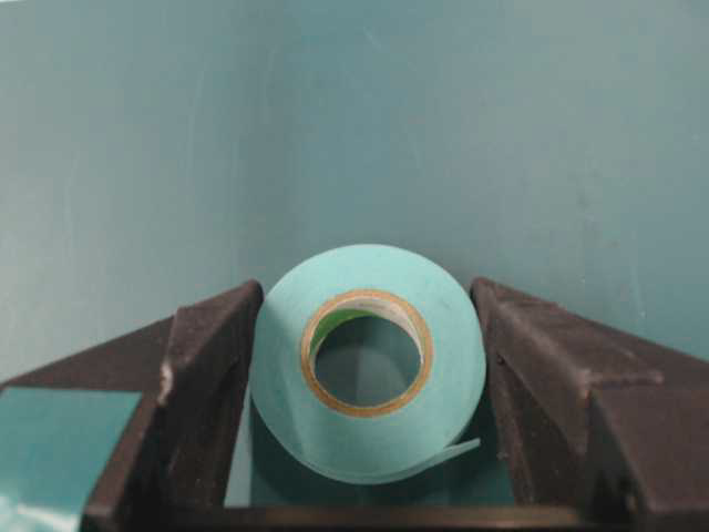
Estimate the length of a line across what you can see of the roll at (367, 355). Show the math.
True span ≈ 5.2 cm
Opposite edges: (367, 245), (367, 483)
Apparent span = 483 - 245 = 238 px
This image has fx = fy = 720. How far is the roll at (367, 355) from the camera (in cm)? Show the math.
Depth = focal length × true span / apparent span = 720 × 5.2 / 238 = 15.7 cm
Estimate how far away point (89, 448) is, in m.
0.079
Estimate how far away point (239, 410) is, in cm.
13.8
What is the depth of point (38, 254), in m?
0.189
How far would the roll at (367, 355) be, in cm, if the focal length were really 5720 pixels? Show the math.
Depth = focal length × true span / apparent span = 5720 × 5.2 / 238 = 125.0 cm
